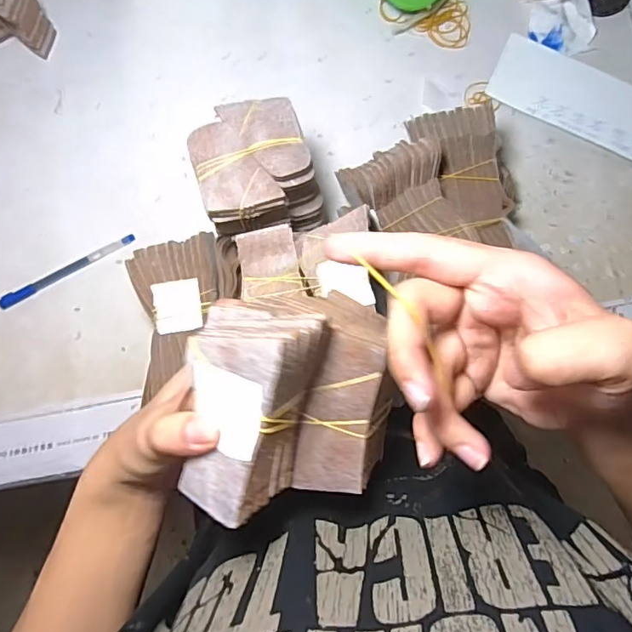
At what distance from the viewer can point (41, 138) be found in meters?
0.563

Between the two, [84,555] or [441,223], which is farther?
[441,223]

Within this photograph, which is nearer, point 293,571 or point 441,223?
point 293,571

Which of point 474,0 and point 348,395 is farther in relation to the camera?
point 474,0

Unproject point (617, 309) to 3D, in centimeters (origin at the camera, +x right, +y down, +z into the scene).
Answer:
(34.1, -0.8, 54.7)

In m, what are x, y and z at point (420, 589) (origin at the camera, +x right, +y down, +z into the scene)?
(0.052, 0.131, 0.261)

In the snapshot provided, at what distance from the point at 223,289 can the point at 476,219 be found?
25.3cm

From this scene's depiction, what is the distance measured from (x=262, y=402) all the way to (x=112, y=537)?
0.554 feet

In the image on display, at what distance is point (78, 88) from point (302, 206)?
31.0 cm

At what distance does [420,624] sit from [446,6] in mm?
610

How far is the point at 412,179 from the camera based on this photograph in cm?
45.8

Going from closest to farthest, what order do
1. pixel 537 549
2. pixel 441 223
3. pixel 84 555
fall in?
pixel 537 549 < pixel 84 555 < pixel 441 223

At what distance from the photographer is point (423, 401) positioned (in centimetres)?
20.8

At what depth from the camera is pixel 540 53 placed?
0.558 m

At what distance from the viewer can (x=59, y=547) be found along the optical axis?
35.3cm

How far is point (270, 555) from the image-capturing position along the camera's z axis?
308 mm

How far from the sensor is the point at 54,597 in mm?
346

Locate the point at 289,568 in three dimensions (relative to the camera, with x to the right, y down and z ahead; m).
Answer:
(-0.012, 0.131, 0.289)

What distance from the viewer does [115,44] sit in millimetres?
571

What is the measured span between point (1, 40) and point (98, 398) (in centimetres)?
40.9

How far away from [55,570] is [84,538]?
28 mm

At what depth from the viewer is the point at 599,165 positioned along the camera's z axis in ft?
1.797

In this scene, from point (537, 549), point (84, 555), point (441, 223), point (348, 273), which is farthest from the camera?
point (441, 223)
